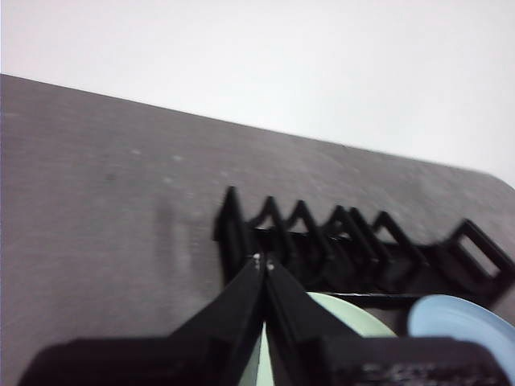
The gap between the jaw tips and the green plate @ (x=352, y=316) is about 32.5 centimetres.
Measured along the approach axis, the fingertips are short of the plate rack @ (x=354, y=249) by 33.2 centimetres.
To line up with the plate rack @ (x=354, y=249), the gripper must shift right.
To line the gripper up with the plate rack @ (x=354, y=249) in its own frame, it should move 12.2 centimetres right and 17.3 centimetres down.
